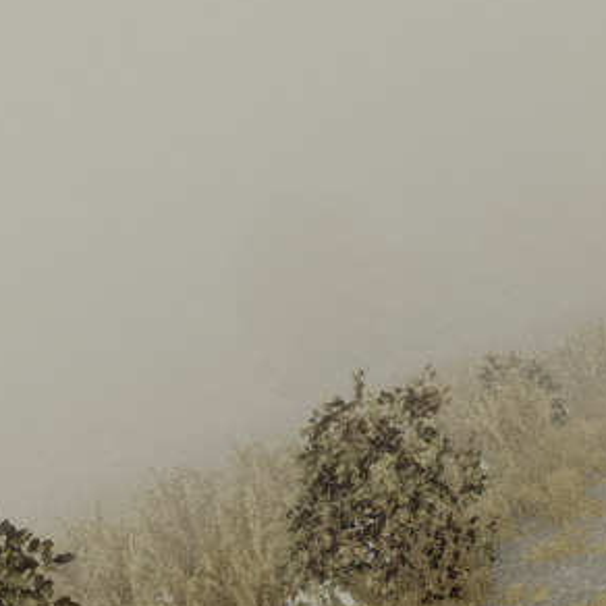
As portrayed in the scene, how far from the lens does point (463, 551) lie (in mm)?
7237

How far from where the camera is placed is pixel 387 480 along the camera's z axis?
6238 mm

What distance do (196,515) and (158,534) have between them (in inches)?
29.2

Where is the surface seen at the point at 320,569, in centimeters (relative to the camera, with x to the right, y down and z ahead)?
(21, 306, 721)

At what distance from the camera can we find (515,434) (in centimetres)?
1073

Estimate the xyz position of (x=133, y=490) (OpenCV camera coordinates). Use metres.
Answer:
(-7.08, 8.10, 27.89)

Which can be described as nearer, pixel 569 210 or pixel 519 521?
pixel 519 521

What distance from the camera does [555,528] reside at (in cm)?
785

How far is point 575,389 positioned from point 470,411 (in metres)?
4.21
